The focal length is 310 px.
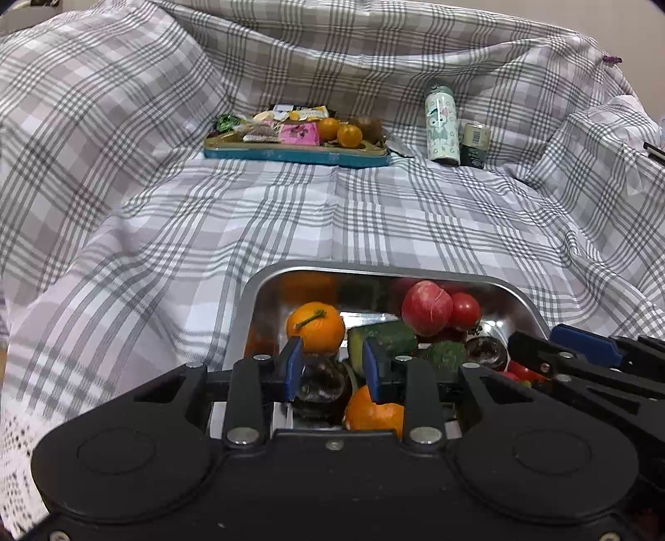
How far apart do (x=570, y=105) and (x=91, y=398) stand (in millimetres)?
844

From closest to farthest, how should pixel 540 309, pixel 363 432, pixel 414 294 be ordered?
pixel 363 432 < pixel 414 294 < pixel 540 309

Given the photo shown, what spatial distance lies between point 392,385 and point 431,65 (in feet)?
2.005

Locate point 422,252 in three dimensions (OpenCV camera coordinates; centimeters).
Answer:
(8.8, -1.9, 30.5)

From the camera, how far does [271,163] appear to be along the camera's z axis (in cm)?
43.4

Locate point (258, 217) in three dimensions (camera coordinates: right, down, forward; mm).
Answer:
(-81, -56, 314)

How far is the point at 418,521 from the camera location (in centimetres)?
3.7

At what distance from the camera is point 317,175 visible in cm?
42.3

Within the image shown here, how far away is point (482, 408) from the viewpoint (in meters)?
0.067

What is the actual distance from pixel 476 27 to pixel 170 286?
0.690 meters

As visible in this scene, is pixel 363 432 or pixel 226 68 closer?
pixel 363 432

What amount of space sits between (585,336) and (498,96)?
57.5 cm

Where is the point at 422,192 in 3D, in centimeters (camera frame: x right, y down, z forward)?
(12.2, -11.2, 41.9)

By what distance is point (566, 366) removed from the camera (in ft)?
0.342

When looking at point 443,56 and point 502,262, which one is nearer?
point 502,262

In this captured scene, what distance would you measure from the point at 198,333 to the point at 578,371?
0.726 ft

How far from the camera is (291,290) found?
246 millimetres

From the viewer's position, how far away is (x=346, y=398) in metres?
0.176

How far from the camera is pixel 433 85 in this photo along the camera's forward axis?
0.530 meters

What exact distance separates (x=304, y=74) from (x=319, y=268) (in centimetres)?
48.6

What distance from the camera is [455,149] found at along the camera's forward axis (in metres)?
0.523

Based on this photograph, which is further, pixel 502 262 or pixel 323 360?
pixel 502 262

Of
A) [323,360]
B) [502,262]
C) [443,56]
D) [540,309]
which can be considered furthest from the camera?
[443,56]
